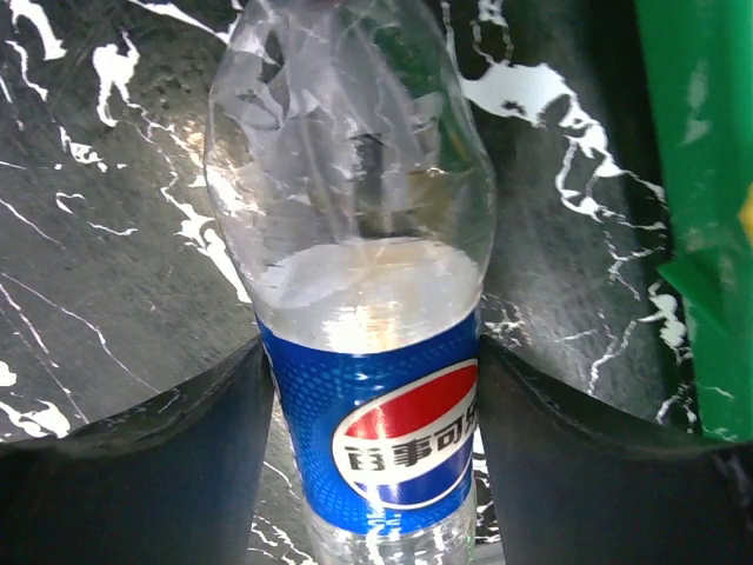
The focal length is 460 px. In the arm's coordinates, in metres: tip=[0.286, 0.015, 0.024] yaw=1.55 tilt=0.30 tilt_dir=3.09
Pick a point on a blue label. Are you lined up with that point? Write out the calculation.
Blue label: at (382, 423)
Going straight down, the gripper lands at: (375, 347)
Gap right in the picture ≈ 0.002 m
Gap up in the picture ≈ 0.006 m, after correcting for the viewing angle (in raw pixels, the point is below the landing spot)
Picture right, in the arm's axes = (cos(yaw), sin(yaw)) = (cos(1.55), sin(1.55)) = (0.021, 1.000)
Picture up, in the arm's axes = (-sin(yaw), cos(yaw)) = (-1.000, 0.021)
Move = gap right * picture right + gap up * picture up = 0.002 * (0.021, 1.000) + 0.006 * (-1.000, 0.021) = (-0.006, 0.002) m
Target = tip + move = (0.286, 0.015) + (-0.006, 0.002) = (0.280, 0.017) m
Length of the move = sqrt((-0.006)^2 + 0.002^2) = 0.006 m
Lined up (within 0.02 m)? 0.006 < 0.02, so yes
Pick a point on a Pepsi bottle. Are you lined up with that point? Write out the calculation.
Pepsi bottle: at (348, 171)
Going straight down, the gripper lands at: (375, 347)
Gap right in the picture ≈ -0.005 m
Gap up in the picture ≈ 0.065 m
Picture right, in the arm's axes = (cos(yaw), sin(yaw)) = (cos(1.55), sin(1.55)) = (0.021, 1.000)
Picture up, in the arm's axes = (-sin(yaw), cos(yaw)) = (-1.000, 0.021)
Move = gap right * picture right + gap up * picture up = -0.005 * (0.021, 1.000) + 0.065 * (-1.000, 0.021) = (-0.065, -0.004) m
Target = tip + move = (0.286, 0.015) + (-0.065, -0.004) = (0.221, 0.011) m
Length of the move = sqrt((-0.065)^2 + (-0.004)^2) = 0.065 m
Lined up (within 0.02 m)? 0.065 >= 0.02, so no
